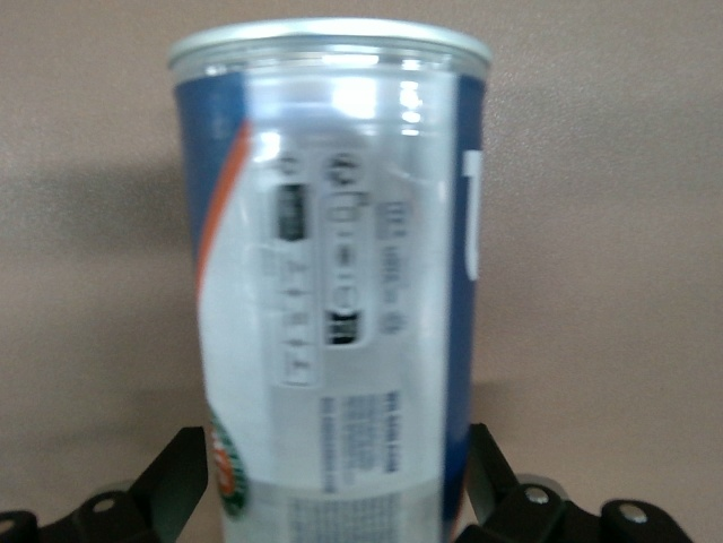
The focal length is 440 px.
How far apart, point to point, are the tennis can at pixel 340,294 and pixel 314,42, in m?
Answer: 0.047
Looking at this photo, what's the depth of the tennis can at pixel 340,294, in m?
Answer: 0.087
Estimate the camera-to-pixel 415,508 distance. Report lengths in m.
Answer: 0.104
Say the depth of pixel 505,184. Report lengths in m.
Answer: 0.142
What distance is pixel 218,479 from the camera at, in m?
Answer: 0.106
